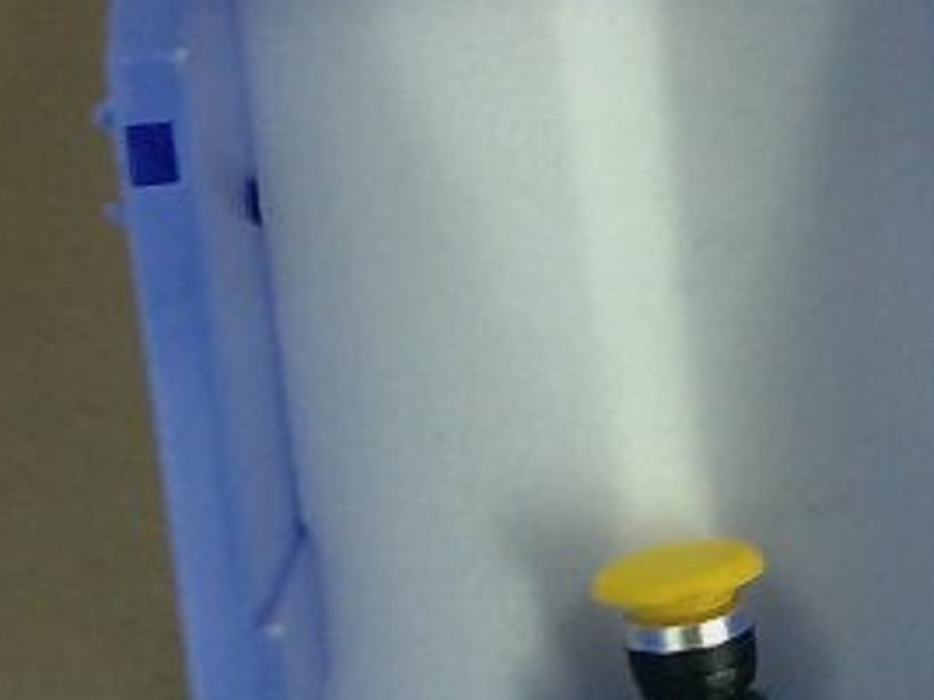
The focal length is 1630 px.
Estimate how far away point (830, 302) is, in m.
0.39
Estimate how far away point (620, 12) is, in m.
0.39
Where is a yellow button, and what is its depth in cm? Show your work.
Pixel: (662, 582)
Edges: (596, 598), (765, 570)
Size in pixels = √((765 − 596)² + (598 − 570)²) = 171 px
Real size ≈ 3.8 cm
Distance = focal length × real size / size in pixels = 1630 × 3.8 / 171 = 36.2 cm
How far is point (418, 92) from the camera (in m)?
0.38
